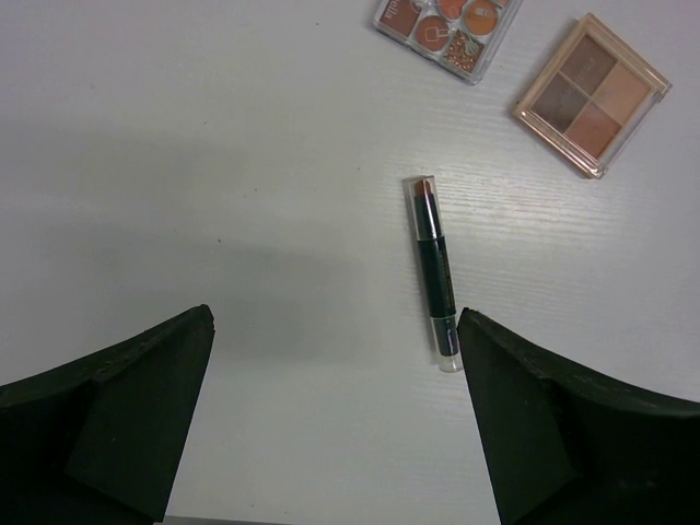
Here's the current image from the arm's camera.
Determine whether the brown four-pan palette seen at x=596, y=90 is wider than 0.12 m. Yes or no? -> No
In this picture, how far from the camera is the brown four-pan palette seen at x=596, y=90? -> Depth: 251 mm.
